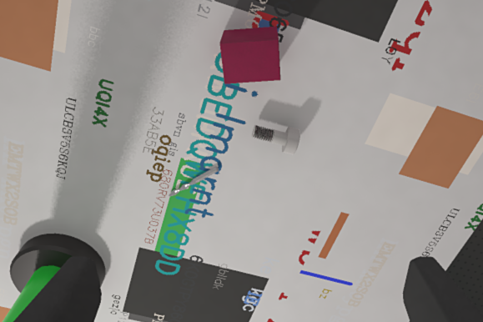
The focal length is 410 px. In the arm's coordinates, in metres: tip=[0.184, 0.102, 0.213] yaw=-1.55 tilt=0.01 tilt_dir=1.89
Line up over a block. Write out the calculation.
Block: pixel (250, 55)
Spot straight below the gripper: (257, 50)
Offset right in the picture ≈ -0.005 m
Offset up in the picture ≈ -0.003 m
Picture right, in the arm's axes = (cos(yaw), sin(yaw)) = (cos(-1.55), sin(-1.55)) = (0.021, -1.000)
Picture up, in the arm's axes = (-sin(yaw), cos(yaw)) = (1.000, 0.021)
Move = offset right × picture right + offset up × picture up = -0.005 × (0.021, -1.000) + (-0.003) × (1.000, 0.021) = (-0.003, 0.005) m
Target = tip + move = (0.184, 0.102) + (-0.003, 0.005) = (0.181, 0.107) m
Distance to move = √((-0.003)² + 0.005²) = 0.006 m
Lined up already (within 0.02 m)? 0.006 < 0.02, so yes
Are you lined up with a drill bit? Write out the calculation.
Drill bit: pixel (195, 180)
Spot straight below the gripper: (257, 50)
Offset right in the picture ≈ -0.056 m
Offset up in the picture ≈ -0.134 m
Picture right, in the arm's axes = (cos(yaw), sin(yaw)) = (cos(-1.55), sin(-1.55)) = (0.021, -1.000)
Picture up, in the arm's axes = (-sin(yaw), cos(yaw)) = (1.000, 0.021)
Move = offset right × picture right + offset up × picture up = -0.056 × (0.021, -1.000) + (-0.134) × (1.000, 0.021) = (-0.135, 0.053) m
Target = tip + move = (0.184, 0.102) + (-0.135, 0.053) = (0.049, 0.155) m
Distance to move = √((-0.135)² + 0.053²) = 0.145 m
Lined up (within 0.02 m)? 0.145 ≥ 0.02, so no
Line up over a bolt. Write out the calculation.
Bolt: pixel (279, 138)
Spot straight below the gripper: (257, 50)
Offset right in the picture ≈ 0.019 m
Offset up in the picture ≈ -0.081 m
Picture right, in the arm's axes = (cos(yaw), sin(yaw)) = (cos(-1.55), sin(-1.55)) = (0.021, -1.000)
Picture up, in the arm's axes = (-sin(yaw), cos(yaw)) = (1.000, 0.021)
Move = offset right × picture right + offset up × picture up = 0.019 × (0.021, -1.000) + (-0.081) × (1.000, 0.021) = (-0.081, -0.021) m
Target = tip + move = (0.184, 0.102) + (-0.081, -0.021) = (0.103, 0.081) m
Distance to move = √((-0.081)² + (-0.021)²) = 0.084 m
Lined up already (within 0.02 m)? 0.084 ≥ 0.02, so no
